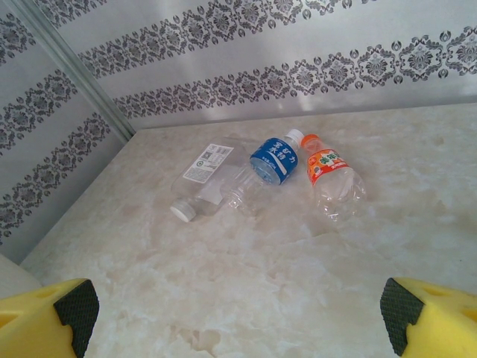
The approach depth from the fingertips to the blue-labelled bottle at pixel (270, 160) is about 33.3 centimetres.
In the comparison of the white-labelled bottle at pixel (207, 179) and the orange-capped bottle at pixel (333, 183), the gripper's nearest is the orange-capped bottle.
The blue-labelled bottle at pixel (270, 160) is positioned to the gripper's right.
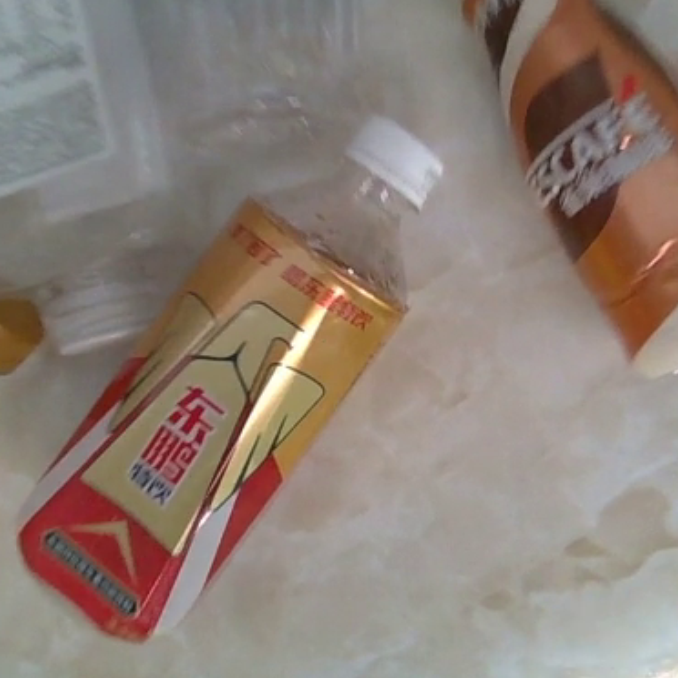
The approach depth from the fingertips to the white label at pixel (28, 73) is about 17.5 centimetres.
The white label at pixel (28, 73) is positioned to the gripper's left.
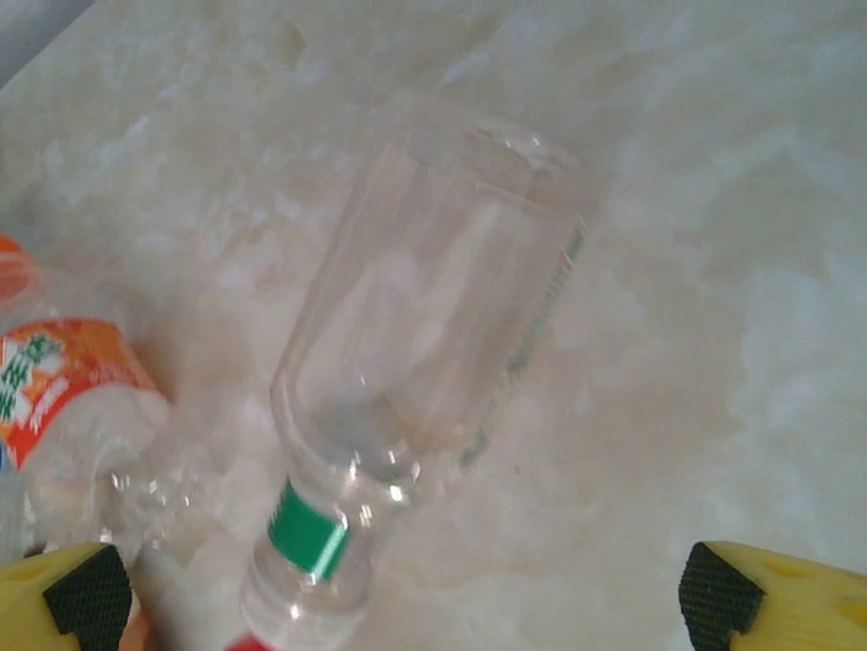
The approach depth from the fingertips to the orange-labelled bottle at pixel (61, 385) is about 10.7 centimetres.
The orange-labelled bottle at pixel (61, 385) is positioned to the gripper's left.
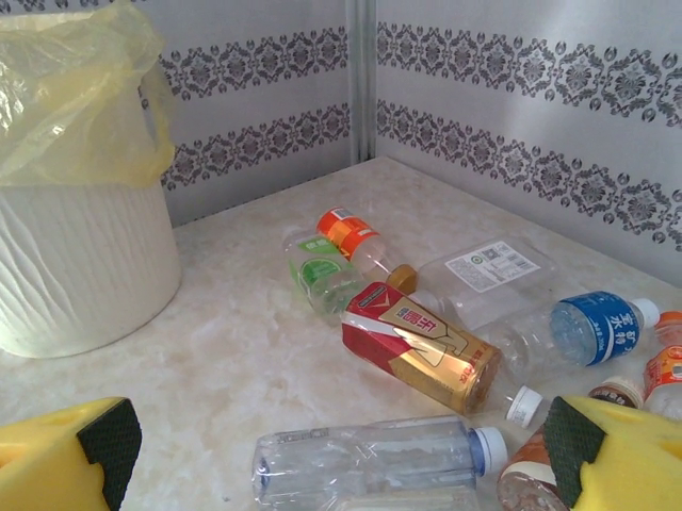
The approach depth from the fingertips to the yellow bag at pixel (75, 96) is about 27.3 centimetres.
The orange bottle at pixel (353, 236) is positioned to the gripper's right.
